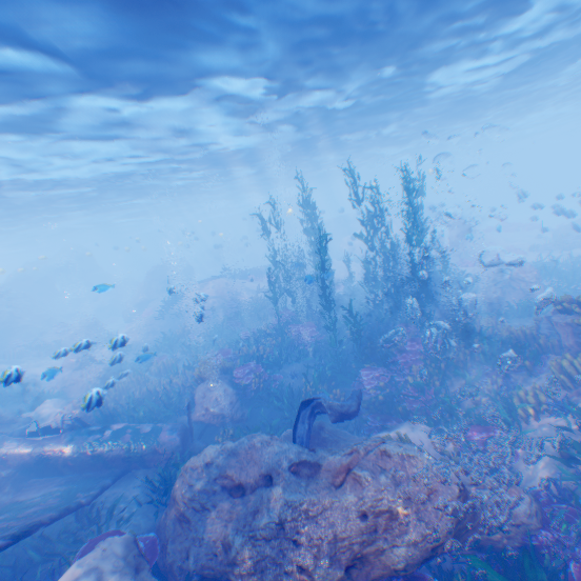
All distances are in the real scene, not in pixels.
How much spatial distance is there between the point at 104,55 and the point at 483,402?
52.6ft

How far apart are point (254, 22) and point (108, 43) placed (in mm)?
4503

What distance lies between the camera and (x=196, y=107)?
54.5 ft

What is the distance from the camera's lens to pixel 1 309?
89.7 ft

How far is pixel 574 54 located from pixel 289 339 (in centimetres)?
2402

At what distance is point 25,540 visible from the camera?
7.51 metres

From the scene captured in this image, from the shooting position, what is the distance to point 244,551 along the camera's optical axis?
5.68 metres

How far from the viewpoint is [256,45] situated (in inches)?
491

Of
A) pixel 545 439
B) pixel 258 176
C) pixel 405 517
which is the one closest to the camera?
pixel 405 517

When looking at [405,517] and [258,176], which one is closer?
[405,517]

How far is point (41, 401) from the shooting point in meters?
16.7

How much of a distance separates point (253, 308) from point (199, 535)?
19.3 m

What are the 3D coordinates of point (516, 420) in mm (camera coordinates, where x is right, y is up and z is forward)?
(5685, -3290, 8322)

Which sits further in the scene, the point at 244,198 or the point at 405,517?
the point at 244,198

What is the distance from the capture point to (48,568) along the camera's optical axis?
23.9 ft

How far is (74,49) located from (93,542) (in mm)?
13229

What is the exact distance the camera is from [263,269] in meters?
32.2

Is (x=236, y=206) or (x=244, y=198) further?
(x=236, y=206)

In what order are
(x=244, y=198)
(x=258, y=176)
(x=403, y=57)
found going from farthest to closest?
1. (x=244, y=198)
2. (x=258, y=176)
3. (x=403, y=57)

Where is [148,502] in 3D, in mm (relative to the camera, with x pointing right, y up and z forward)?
(-3599, -5413, 8314)

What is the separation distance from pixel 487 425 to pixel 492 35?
17121 millimetres

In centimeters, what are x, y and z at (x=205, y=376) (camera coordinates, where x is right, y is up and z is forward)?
(-333, -341, 1311)

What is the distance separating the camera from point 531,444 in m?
7.88
